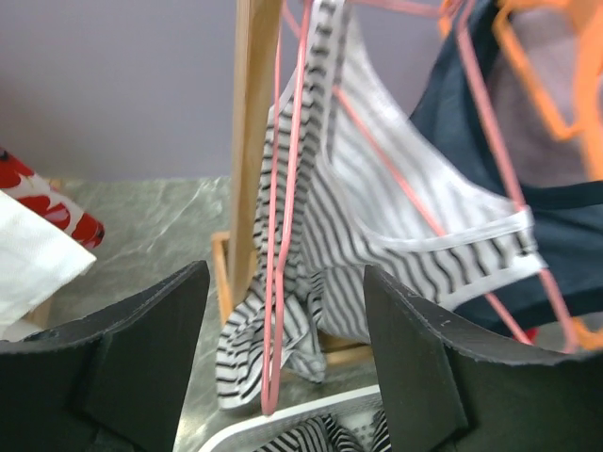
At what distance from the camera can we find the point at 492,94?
0.402 metres

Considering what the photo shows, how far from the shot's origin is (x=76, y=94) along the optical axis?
1.776ft

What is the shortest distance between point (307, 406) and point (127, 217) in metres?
0.438

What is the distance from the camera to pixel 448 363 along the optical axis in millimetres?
64

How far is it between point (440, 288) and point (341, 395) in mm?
230

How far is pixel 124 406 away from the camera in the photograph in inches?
3.14

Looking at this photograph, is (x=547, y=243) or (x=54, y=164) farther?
(x=54, y=164)

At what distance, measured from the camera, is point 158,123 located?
609mm

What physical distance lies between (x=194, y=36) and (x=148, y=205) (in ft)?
0.994

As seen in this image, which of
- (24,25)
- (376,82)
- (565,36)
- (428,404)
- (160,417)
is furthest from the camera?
(24,25)

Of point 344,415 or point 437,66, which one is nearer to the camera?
point 437,66

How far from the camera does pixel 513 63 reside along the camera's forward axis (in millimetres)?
305

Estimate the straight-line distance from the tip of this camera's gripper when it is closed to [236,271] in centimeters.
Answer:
27.9

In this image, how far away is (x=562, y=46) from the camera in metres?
0.349

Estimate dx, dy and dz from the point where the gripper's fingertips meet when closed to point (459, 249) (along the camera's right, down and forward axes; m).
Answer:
(0.124, -0.002, 0.124)

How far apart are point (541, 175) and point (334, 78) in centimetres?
24.7

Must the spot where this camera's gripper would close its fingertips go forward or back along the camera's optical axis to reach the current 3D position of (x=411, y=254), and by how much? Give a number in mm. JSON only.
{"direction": "forward", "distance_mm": 165}

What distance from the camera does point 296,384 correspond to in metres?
0.535

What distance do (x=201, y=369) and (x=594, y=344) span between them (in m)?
0.458

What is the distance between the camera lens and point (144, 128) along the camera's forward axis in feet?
2.009

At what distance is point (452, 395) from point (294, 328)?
1.464 feet

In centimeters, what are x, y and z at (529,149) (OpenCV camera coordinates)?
(24.3, -8.4, 38.7)

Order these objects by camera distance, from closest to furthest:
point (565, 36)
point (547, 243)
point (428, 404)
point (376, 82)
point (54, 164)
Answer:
point (428, 404) < point (547, 243) < point (376, 82) < point (565, 36) < point (54, 164)

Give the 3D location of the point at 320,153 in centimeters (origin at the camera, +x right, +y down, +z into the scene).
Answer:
(2.0, -7.4, 36.6)

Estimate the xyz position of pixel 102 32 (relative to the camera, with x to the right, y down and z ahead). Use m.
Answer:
(-0.260, -0.258, 0.479)

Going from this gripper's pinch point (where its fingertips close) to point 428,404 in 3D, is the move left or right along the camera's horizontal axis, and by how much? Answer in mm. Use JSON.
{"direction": "right", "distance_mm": 32}

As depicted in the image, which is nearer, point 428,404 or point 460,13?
point 428,404
